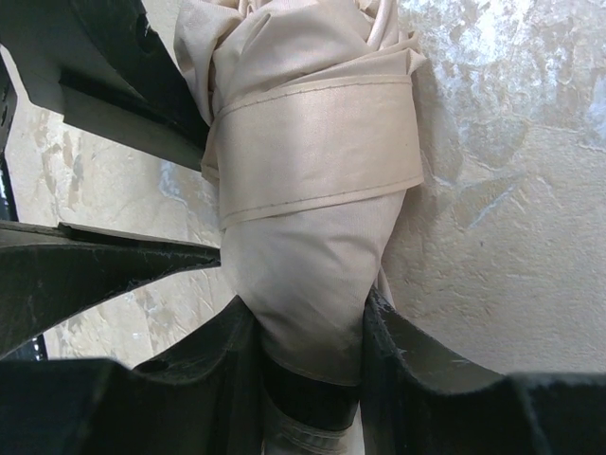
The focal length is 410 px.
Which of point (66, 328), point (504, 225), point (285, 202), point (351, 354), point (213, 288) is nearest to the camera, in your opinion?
point (351, 354)

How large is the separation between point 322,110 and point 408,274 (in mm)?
69

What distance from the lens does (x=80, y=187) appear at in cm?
22.9

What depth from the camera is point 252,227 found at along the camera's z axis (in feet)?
0.351

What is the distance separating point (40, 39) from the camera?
93 mm

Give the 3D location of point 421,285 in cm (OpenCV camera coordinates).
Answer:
(4.1, 2.0, 14.0)

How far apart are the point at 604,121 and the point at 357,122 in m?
0.069

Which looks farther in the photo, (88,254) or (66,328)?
(66,328)

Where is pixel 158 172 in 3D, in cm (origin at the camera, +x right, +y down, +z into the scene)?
(-6.8, -2.6, 19.8)

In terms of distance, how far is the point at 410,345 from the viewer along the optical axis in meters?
0.086

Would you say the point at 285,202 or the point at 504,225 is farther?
the point at 504,225

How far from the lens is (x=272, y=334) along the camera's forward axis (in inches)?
3.62

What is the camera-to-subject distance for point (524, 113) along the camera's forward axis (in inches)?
4.62

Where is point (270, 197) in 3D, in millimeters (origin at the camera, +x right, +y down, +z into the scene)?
(-8, -7, 104)

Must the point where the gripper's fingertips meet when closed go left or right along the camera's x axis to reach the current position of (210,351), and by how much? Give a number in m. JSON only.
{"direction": "left", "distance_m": 0.021}

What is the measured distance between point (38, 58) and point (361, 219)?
89 mm

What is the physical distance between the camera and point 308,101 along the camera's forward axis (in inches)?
3.95

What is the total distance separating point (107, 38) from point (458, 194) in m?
0.104

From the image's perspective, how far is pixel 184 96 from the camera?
12.0 centimetres

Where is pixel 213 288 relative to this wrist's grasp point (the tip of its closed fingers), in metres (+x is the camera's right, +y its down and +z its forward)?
(-0.045, 0.000, 0.042)

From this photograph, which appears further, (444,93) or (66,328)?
(66,328)

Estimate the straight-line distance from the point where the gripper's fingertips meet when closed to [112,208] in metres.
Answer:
0.131

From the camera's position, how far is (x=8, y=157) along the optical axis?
10.36 inches

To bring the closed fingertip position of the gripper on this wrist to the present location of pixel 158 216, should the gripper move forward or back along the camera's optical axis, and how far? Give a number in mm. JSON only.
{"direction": "forward", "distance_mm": 54}

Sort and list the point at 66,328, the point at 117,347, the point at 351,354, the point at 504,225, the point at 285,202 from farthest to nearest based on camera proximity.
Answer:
the point at 66,328, the point at 117,347, the point at 504,225, the point at 285,202, the point at 351,354

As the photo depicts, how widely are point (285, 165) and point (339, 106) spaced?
0.020 metres
